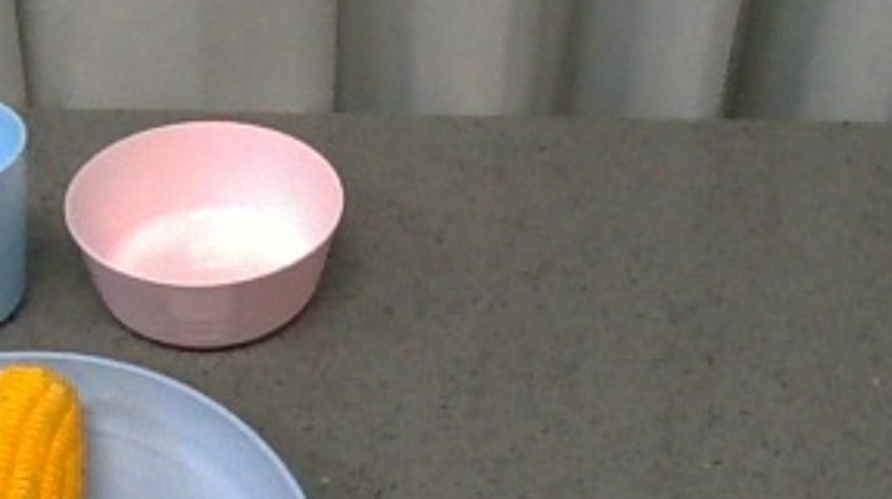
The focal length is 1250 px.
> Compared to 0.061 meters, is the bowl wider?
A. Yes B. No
A.
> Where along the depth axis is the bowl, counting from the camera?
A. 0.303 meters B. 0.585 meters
B.
